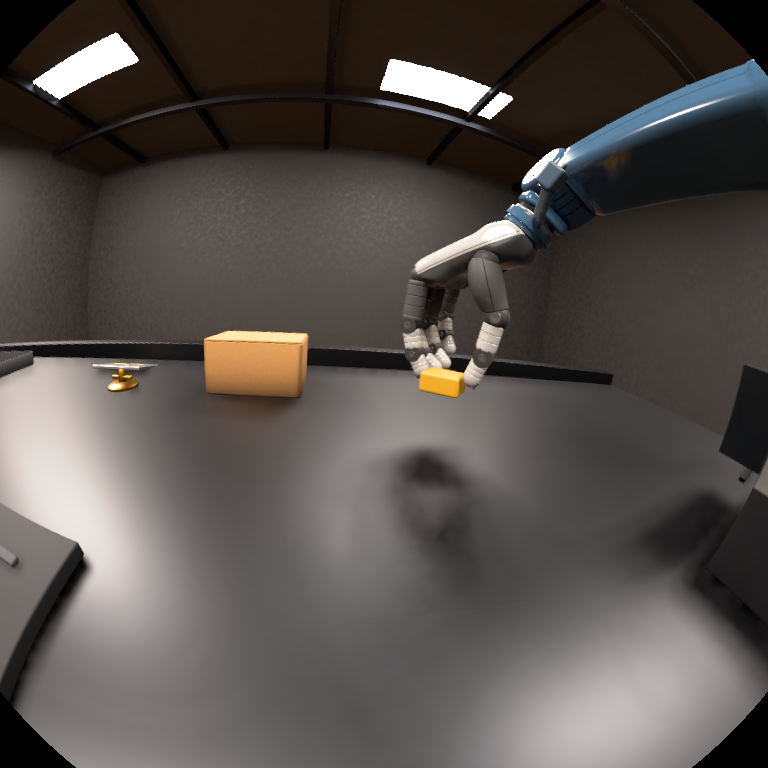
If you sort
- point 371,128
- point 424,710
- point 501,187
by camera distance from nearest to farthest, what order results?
point 424,710, point 371,128, point 501,187

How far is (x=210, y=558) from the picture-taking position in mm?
151

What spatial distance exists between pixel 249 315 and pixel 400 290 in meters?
2.33

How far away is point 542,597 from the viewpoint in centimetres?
14.2

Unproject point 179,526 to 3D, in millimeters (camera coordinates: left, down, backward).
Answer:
(155, 108, -169)

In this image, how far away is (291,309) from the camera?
163.91 inches

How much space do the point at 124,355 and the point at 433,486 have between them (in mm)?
835

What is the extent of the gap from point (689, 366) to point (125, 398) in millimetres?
4470

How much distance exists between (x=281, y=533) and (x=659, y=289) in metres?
4.58

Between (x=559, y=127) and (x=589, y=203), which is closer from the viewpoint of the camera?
(x=589, y=203)

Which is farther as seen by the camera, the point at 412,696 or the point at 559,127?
the point at 559,127

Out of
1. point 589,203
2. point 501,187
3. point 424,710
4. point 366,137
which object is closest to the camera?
point 424,710

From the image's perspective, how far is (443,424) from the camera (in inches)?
16.95

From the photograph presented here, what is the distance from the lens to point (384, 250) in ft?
13.65

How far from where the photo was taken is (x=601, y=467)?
0.32m

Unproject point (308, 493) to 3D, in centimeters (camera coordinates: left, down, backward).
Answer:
(6.7, 9.6, -24.4)

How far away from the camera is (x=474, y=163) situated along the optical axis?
369.1cm

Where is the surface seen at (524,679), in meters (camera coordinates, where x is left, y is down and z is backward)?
(-0.074, 0.155, -0.087)

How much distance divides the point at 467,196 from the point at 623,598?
528.3 cm

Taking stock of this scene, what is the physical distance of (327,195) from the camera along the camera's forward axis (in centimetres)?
375.3

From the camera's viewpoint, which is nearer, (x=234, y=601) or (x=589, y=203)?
(x=234, y=601)

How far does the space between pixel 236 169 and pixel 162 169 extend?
4.721ft

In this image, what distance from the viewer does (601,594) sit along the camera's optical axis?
0.13 m
